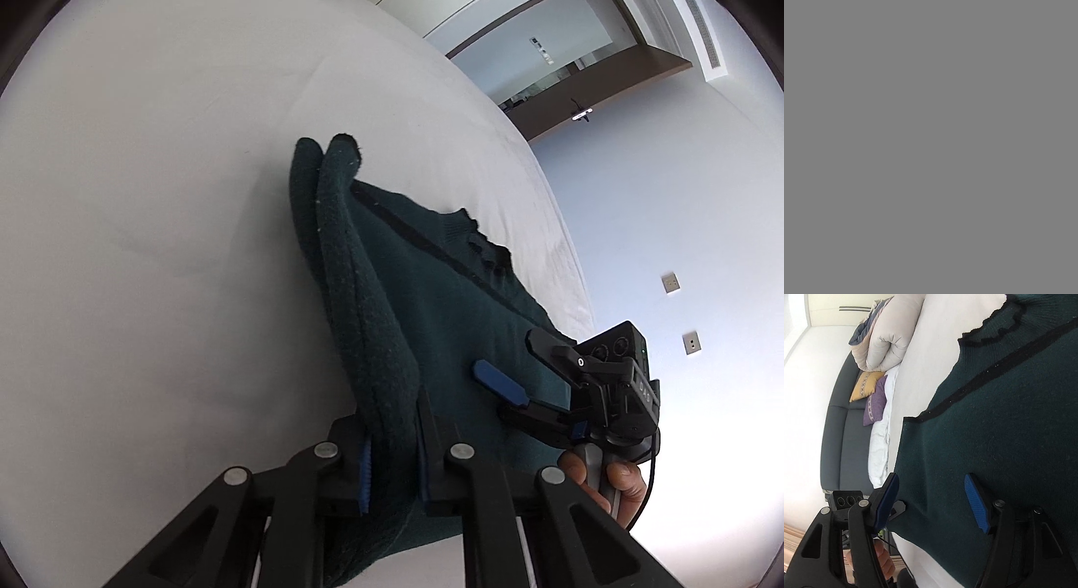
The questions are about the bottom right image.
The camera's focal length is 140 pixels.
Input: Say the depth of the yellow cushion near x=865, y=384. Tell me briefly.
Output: Depth: 1.20 metres.
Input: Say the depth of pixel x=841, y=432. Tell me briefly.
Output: Depth: 1.40 metres.
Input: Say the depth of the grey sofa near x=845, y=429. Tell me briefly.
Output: Depth: 1.41 metres.
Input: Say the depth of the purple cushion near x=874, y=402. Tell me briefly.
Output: Depth: 1.12 metres.
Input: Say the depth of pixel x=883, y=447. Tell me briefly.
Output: Depth: 0.98 metres.
